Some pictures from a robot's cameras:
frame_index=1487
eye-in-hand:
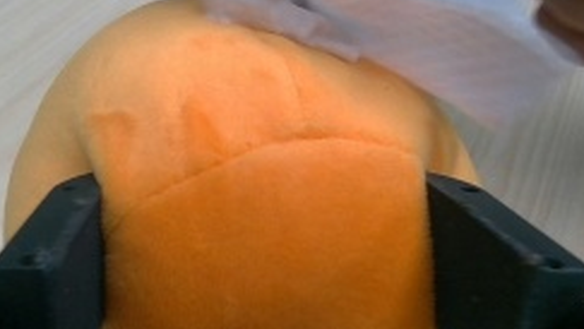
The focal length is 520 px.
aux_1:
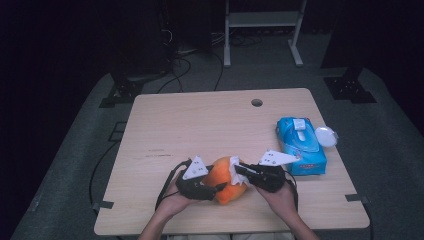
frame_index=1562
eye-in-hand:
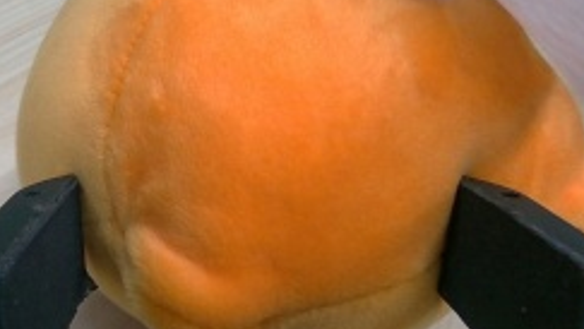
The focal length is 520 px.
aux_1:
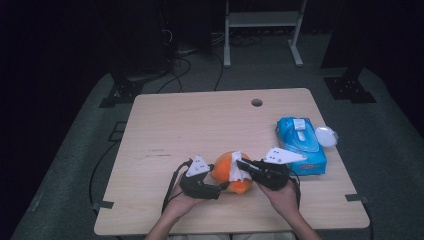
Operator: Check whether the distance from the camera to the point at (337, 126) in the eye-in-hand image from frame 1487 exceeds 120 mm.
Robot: No
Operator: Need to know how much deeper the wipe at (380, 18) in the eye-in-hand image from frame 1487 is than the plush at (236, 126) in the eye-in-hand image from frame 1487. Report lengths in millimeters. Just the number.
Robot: 33
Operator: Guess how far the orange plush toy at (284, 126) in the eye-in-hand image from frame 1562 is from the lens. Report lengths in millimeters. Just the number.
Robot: 81
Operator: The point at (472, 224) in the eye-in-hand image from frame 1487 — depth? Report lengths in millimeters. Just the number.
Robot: 84
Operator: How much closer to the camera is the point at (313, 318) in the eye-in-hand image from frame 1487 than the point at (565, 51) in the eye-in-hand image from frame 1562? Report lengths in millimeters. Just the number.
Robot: 29
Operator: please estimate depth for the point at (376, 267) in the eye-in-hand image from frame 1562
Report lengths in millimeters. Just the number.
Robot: 93
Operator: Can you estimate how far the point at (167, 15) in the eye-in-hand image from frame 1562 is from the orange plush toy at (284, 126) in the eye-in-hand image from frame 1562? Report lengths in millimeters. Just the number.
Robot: 26
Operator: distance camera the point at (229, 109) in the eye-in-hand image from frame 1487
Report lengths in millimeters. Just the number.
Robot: 87
